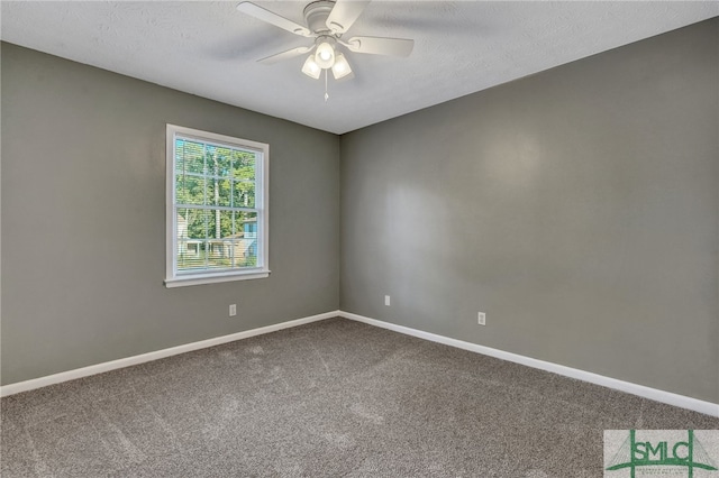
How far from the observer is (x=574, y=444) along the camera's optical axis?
1.93 metres

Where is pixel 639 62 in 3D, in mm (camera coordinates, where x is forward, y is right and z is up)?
(2508, 2034, 1284)

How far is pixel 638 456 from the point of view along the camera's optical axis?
185 centimetres

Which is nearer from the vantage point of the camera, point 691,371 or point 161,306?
point 691,371

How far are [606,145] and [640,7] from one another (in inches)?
35.3

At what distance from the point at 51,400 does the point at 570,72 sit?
4.63m

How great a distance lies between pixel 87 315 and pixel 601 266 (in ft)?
13.6

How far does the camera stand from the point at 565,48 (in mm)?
2582

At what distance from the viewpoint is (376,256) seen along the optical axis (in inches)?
172

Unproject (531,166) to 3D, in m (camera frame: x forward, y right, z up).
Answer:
(3.06, 1.53, 0.64)

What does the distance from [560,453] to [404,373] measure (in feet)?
4.21

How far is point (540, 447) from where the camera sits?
1914mm

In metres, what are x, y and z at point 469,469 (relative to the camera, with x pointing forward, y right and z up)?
(1.74, 0.55, -1.16)

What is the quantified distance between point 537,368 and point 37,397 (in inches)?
153

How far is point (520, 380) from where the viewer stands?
9.07 feet

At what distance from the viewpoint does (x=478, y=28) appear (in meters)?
2.32

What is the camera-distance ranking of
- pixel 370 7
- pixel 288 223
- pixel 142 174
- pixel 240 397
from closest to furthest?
1. pixel 370 7
2. pixel 240 397
3. pixel 142 174
4. pixel 288 223

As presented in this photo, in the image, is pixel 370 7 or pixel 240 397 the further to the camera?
pixel 240 397

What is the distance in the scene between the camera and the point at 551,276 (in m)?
2.97

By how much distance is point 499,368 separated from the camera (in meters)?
3.02

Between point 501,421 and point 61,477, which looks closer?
point 61,477

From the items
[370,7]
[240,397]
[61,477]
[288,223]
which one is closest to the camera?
[61,477]

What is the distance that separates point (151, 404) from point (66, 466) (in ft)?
2.05
